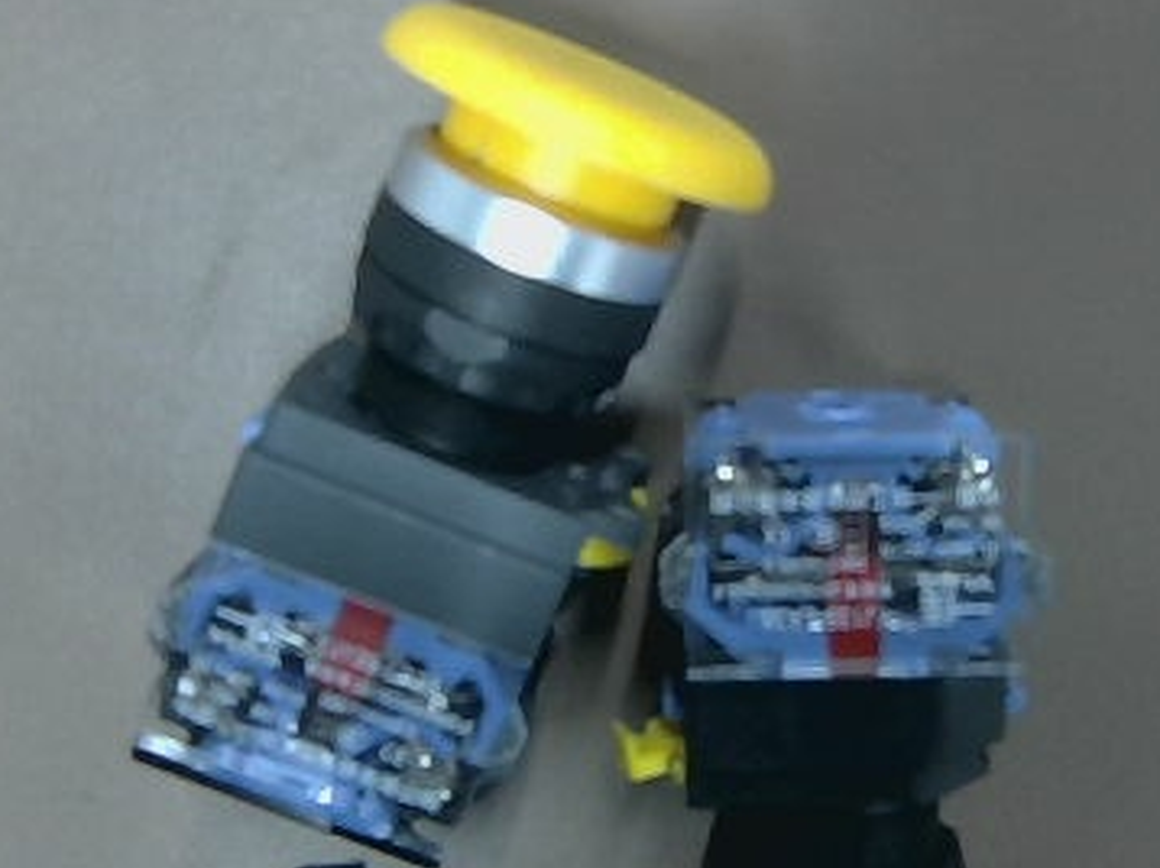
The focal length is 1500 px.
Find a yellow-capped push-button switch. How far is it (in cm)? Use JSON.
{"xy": [549, 121], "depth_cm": 14.2}
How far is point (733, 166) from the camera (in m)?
0.148
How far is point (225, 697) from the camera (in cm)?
15.4
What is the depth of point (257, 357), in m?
0.179
